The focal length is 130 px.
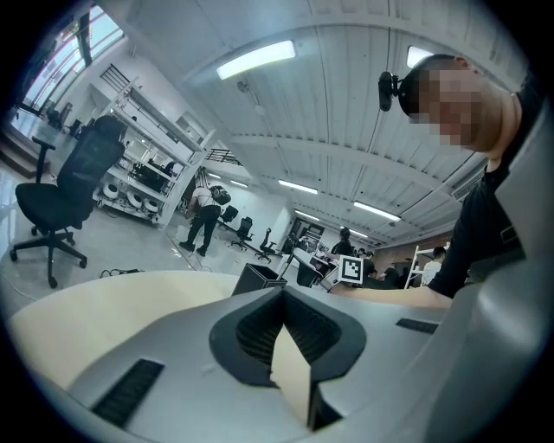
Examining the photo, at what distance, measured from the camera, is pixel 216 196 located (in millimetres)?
2242

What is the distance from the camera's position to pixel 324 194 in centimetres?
406.5

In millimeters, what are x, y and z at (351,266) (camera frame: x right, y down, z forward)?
(184, 121, 298)

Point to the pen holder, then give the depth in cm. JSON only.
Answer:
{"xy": [257, 279], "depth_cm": 28.5}

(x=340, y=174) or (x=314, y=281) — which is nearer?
(x=314, y=281)

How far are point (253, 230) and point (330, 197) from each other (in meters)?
2.996

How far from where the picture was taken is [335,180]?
3.156 m

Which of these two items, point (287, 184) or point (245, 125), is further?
point (287, 184)

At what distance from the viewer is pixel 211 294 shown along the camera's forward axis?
0.945 ft

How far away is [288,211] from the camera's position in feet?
16.357

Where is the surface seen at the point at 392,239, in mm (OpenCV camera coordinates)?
(4531, 827, 4224)

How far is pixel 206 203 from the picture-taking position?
218.5 cm

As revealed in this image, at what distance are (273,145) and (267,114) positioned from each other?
693 millimetres

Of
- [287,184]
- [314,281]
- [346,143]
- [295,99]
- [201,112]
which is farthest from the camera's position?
[287,184]

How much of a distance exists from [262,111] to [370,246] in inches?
235.53

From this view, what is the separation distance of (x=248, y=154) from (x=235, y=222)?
275.1 centimetres

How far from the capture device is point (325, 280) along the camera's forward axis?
29.4cm

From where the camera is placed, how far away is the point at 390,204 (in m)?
2.763
